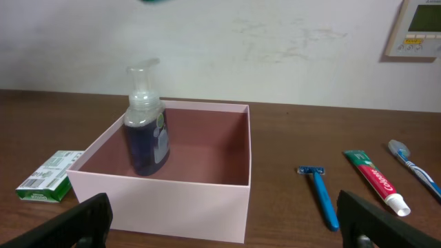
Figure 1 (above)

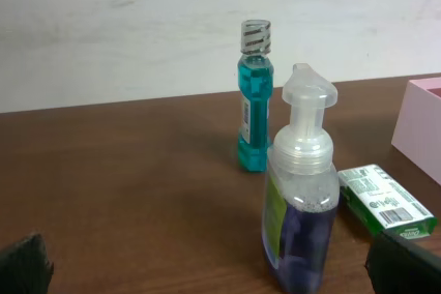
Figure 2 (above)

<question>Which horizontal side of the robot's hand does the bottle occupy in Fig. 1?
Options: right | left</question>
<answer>left</answer>
